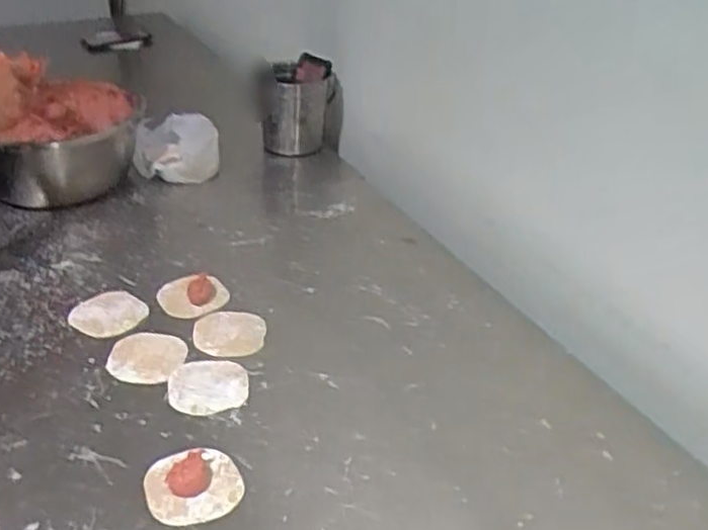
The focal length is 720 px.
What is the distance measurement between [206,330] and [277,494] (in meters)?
0.255

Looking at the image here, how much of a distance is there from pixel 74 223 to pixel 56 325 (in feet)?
0.812

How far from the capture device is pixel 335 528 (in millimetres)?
610

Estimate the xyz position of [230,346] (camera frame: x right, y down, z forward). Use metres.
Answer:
(-0.140, 0.092, 0.804)

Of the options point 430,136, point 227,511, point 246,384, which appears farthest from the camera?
point 430,136

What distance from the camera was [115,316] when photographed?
0.854m

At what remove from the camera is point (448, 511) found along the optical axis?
63.1cm

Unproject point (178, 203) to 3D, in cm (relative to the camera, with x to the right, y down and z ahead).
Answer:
(-27.6, -9.7, 111.5)

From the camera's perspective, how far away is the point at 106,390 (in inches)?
29.15

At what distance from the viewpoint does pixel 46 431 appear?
68.3 centimetres

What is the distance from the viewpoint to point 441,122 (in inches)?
36.28

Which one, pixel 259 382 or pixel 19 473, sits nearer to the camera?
pixel 19 473

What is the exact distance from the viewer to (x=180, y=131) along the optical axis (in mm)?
1137

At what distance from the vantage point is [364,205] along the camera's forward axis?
1.088 m

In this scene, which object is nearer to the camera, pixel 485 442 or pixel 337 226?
pixel 485 442

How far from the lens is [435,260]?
0.960 m

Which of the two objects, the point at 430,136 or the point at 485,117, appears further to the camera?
the point at 430,136

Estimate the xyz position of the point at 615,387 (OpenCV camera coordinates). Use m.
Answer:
(0.281, 0.133, 0.788)

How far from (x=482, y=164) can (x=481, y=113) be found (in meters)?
0.168

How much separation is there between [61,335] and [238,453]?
11.29 inches

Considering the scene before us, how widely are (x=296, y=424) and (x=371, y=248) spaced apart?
0.342 meters

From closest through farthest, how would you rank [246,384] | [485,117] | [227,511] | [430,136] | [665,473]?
[227,511] < [665,473] < [246,384] < [485,117] < [430,136]

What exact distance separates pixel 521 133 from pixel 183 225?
20.03 inches
